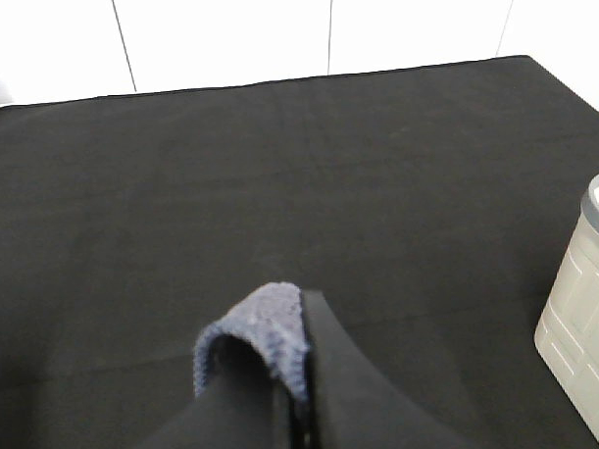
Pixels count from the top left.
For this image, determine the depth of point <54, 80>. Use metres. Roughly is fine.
Around 0.93 metres.
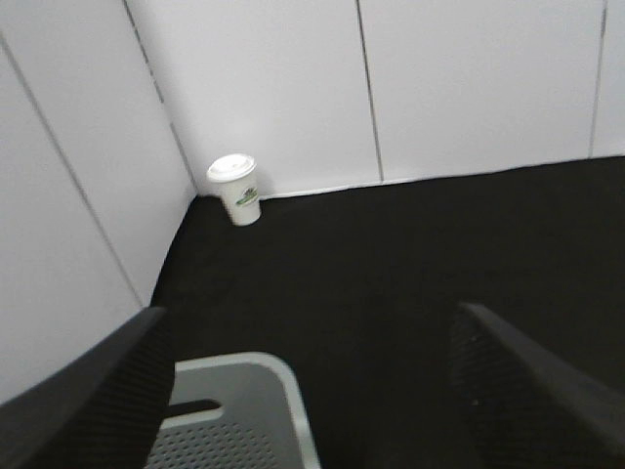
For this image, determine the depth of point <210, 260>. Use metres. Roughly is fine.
Around 0.85 metres.
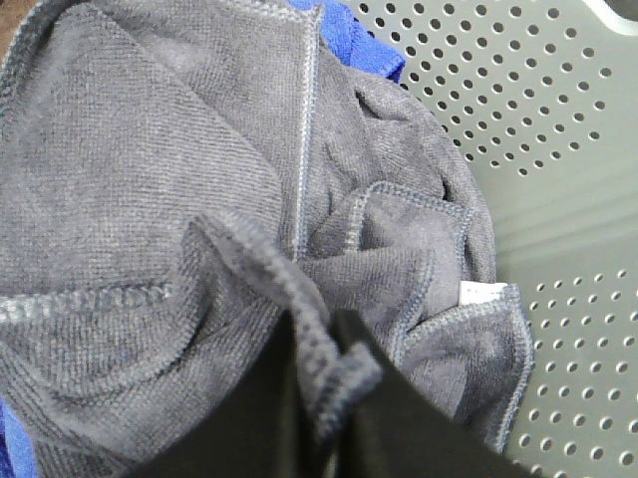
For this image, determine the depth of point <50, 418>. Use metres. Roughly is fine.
Around 0.12 metres.
